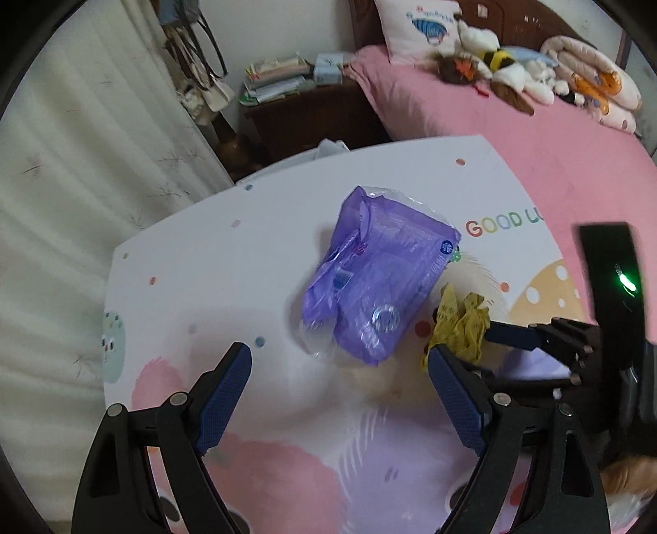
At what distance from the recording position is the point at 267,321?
26.0 centimetres

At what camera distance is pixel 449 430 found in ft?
0.622

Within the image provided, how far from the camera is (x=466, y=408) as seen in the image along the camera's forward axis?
0.074 metres

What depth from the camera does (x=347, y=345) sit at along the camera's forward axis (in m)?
0.203

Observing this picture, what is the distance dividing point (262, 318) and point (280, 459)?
15.5cm

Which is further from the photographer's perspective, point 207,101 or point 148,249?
point 207,101

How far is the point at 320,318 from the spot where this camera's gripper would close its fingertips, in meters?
0.079

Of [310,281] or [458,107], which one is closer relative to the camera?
[310,281]

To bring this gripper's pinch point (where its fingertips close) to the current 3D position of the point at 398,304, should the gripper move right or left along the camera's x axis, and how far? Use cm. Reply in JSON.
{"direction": "right", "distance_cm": 5.3}

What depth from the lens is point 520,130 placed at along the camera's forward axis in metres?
0.508

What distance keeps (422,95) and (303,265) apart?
70.4 cm

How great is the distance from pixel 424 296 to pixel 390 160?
0.692ft

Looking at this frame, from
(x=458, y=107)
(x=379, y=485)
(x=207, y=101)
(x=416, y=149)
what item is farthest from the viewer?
(x=207, y=101)

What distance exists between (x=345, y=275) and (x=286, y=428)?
162mm

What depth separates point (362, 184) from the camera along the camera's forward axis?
0.309m

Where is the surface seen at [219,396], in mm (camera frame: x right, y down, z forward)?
(-46, 47, 82)

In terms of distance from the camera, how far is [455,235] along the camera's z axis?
219 millimetres

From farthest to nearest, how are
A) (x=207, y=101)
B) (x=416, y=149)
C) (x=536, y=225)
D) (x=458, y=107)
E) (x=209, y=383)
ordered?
(x=207, y=101), (x=458, y=107), (x=416, y=149), (x=536, y=225), (x=209, y=383)

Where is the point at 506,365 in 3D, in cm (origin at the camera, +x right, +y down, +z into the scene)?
(17.3, 9.0, 20.1)

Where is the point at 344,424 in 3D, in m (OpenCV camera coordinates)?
(0.008, 0.140, 0.208)

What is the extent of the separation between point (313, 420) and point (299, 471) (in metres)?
0.061

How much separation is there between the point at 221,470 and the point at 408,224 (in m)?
0.335

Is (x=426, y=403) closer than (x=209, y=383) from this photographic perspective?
No

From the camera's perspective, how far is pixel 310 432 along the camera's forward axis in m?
0.209

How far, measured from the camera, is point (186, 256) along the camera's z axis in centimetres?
31.4

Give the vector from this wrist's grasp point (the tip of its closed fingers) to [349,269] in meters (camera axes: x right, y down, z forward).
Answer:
(0.012, -0.041, 0.089)

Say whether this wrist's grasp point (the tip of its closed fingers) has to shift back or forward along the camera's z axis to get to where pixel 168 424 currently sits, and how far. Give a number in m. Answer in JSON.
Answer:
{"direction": "back", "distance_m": 0.071}
